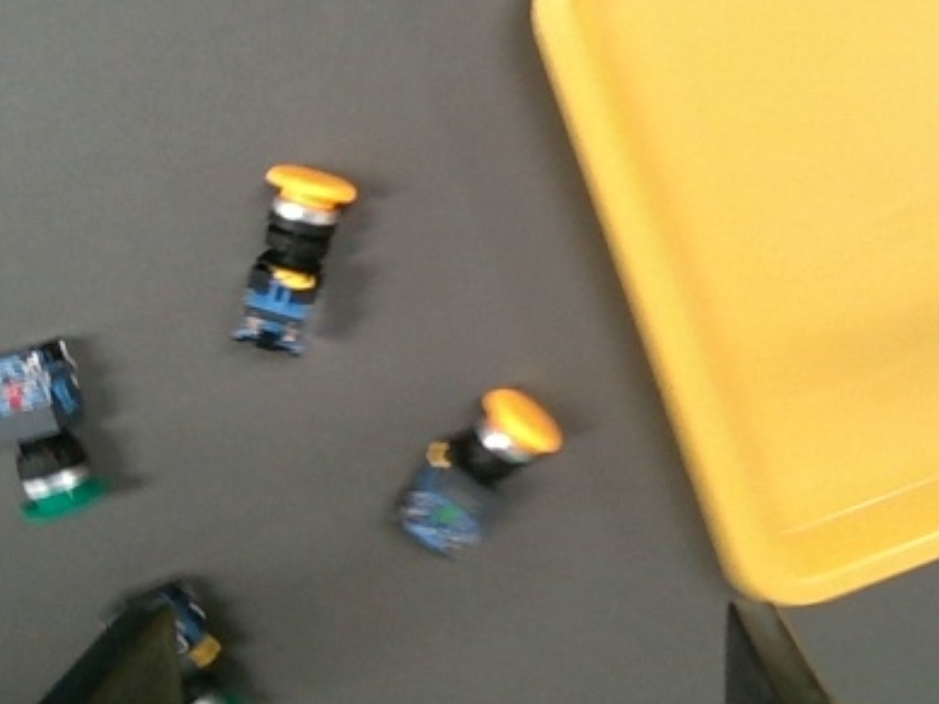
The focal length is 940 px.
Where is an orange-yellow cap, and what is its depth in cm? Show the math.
Location: (514, 412)
Edge pixels: (487, 392), (556, 448)
Size in pixels = sqrt((556 - 487)**2 + (448 - 392)**2) = 89 px
Actual size ~ 4.2 cm
Distance from the camera = focal length * actual size / size in pixels = 940 * 4.2 / 89 = 44.4 cm
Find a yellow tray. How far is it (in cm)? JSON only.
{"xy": [879, 66], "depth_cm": 42.3}
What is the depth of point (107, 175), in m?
0.42
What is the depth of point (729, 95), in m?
0.42
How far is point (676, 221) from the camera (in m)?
0.43
